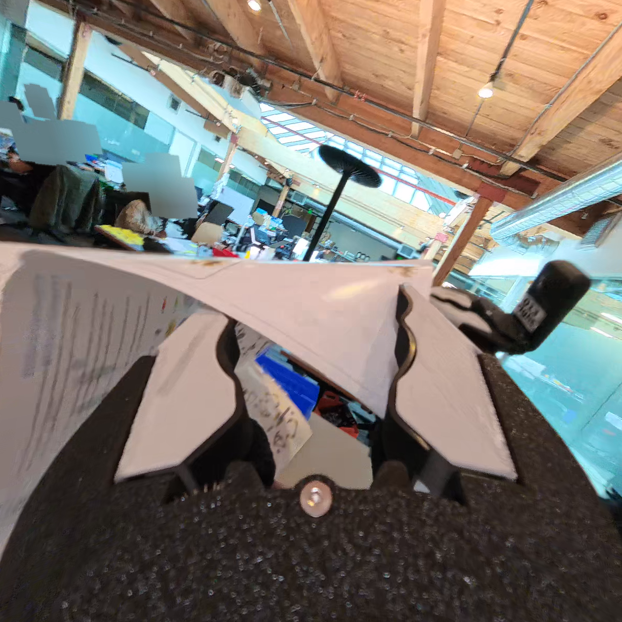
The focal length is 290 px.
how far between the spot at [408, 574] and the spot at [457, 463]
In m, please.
About 0.025 m, straight-line.
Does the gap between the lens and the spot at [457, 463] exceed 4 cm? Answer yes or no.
yes
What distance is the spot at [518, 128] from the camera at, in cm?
It's roughly 310.4 cm from the lens.
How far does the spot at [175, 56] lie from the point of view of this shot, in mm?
The depth is 4771 mm.
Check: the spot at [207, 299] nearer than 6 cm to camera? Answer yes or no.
no
